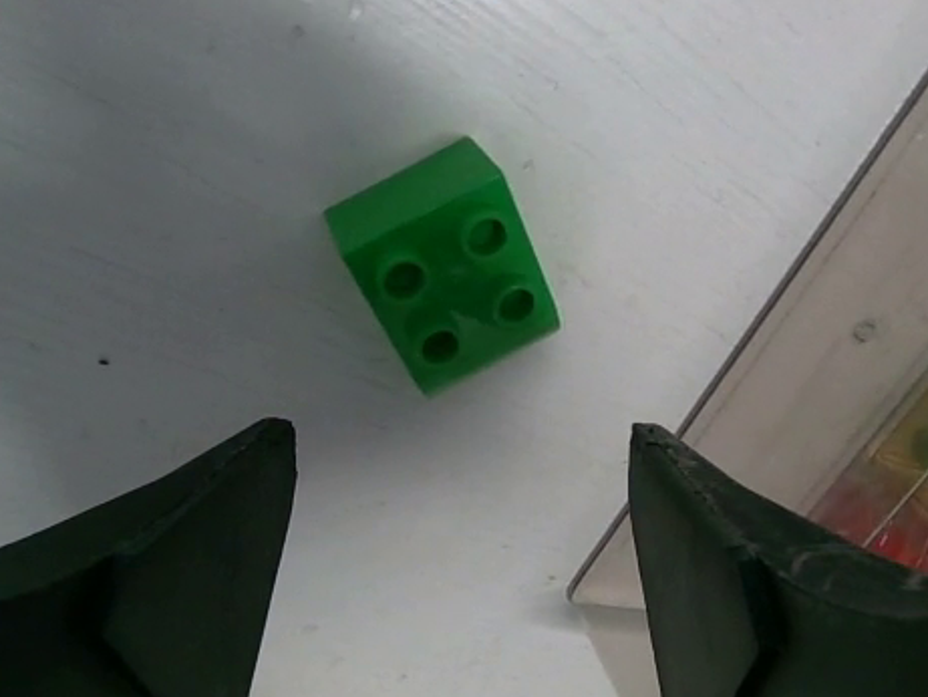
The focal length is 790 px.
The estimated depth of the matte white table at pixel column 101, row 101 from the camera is 12.7 centimetres.
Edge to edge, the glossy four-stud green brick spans 3.1 centimetres.
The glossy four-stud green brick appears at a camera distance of 14.4 centimetres.
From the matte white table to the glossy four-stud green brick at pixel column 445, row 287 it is 6.4 centimetres.
